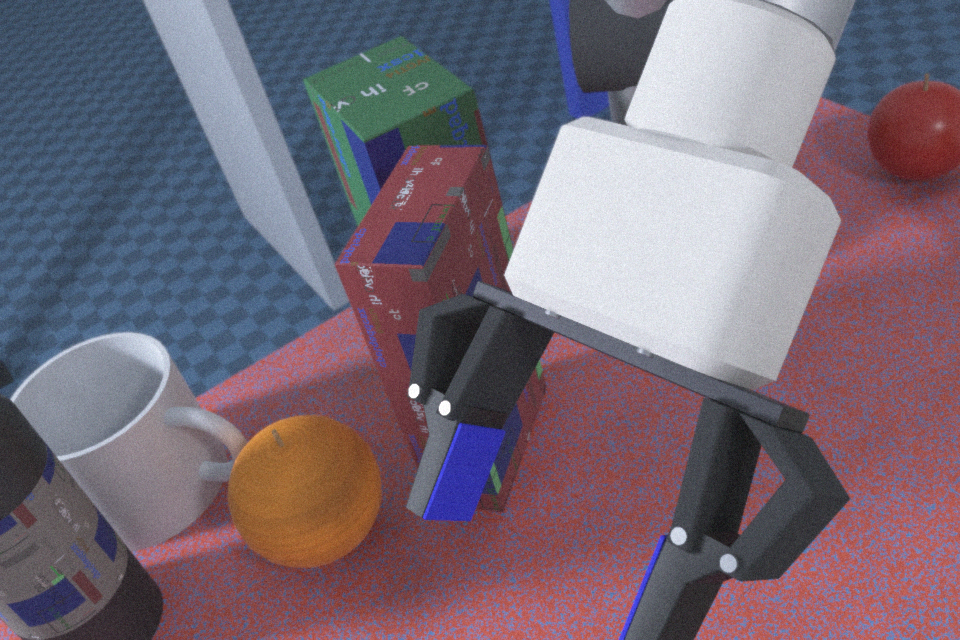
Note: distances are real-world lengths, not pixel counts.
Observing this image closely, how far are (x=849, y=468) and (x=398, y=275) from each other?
0.236 m

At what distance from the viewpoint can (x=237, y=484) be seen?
448mm

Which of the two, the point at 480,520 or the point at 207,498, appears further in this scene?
the point at 207,498

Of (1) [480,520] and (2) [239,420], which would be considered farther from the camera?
(2) [239,420]

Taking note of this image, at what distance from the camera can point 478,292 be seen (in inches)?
12.44

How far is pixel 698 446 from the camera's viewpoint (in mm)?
254

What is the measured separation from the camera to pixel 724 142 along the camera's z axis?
261mm

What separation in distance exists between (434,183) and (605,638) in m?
0.210

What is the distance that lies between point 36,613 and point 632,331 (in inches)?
12.10

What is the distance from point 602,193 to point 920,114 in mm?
368

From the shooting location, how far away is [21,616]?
0.418 m

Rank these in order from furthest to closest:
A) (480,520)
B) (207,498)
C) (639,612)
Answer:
(207,498)
(480,520)
(639,612)

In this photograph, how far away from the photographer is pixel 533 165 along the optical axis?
2278 millimetres

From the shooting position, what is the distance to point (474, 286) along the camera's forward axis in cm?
42.4

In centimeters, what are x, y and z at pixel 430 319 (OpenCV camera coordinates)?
(-1.7, 0.0, 32.2)

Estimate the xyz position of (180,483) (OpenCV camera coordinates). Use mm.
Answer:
(-157, 85, 502)

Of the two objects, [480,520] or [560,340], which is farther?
[560,340]

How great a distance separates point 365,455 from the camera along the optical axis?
460 millimetres

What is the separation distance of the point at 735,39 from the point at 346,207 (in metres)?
2.106

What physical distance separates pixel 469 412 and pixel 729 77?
0.424 feet

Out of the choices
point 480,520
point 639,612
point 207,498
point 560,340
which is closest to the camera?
point 639,612

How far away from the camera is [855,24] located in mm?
2436

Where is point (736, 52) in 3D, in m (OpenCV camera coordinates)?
(0.069, -0.072, 0.259)
